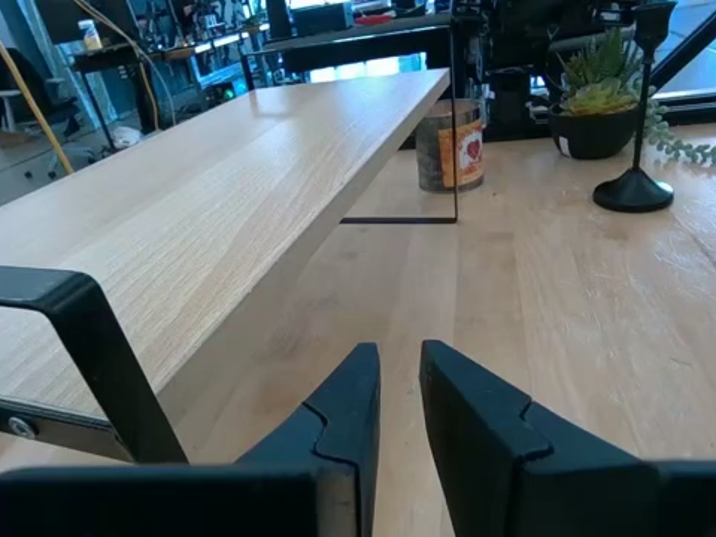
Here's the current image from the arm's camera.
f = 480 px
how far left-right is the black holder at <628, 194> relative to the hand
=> Right 25.5cm.
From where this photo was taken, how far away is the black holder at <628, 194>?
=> 45.6cm.
